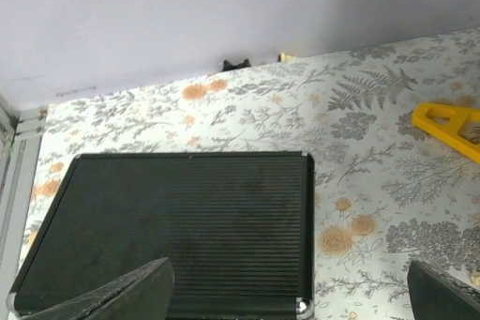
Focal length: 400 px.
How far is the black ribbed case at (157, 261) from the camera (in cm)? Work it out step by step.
Actual span ≈ 29.3 cm
Edge pixels: (24, 263), (313, 259)
Apparent span = √((313 − 24)² + (263 − 259)²) = 289 px
Depth = focal length × actual span ÷ apparent span = 400 × 29.3 ÷ 289 = 40.6 cm
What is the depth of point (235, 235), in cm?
41.1
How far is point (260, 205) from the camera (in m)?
0.43
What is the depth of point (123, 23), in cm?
59.4
